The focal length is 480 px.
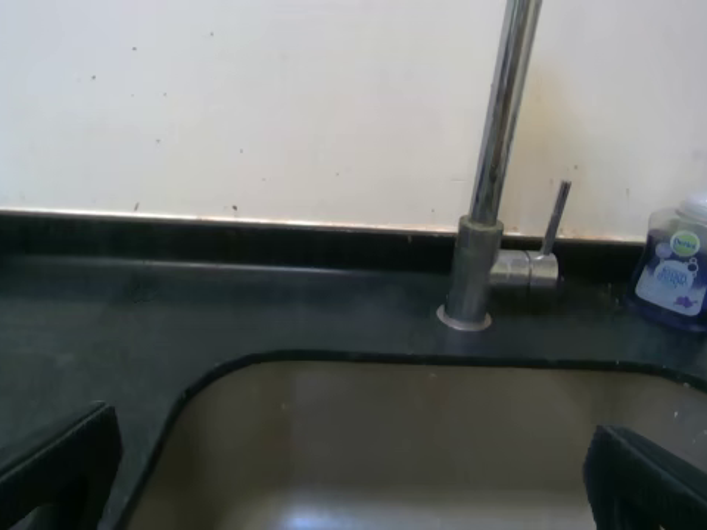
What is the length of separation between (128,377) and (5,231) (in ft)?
0.889

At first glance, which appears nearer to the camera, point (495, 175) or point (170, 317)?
point (495, 175)

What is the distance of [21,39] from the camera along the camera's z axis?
43.3 cm

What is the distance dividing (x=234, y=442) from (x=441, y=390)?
0.581 feet

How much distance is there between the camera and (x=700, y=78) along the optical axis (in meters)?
0.462

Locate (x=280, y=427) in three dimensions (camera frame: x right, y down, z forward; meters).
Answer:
(-0.063, 0.142, 0.418)

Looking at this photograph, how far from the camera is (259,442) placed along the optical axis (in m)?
0.413

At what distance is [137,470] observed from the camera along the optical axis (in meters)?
0.281

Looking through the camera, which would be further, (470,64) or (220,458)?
(470,64)

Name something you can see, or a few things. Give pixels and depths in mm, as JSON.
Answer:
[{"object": "faucet", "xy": [503, 164], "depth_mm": 374}, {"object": "blue soap bottle", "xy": [693, 265], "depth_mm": 428}]

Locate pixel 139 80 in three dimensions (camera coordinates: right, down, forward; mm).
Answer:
(-201, -173, 451)

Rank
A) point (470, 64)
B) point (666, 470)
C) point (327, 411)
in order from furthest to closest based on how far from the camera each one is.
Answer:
point (470, 64), point (327, 411), point (666, 470)

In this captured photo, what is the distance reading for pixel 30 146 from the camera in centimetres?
47.6

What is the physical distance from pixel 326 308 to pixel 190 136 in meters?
0.217

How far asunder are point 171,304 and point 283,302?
10.4cm

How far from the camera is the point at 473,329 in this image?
1.422 feet

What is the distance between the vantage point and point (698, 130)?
1.586 ft

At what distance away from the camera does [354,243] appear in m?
0.514
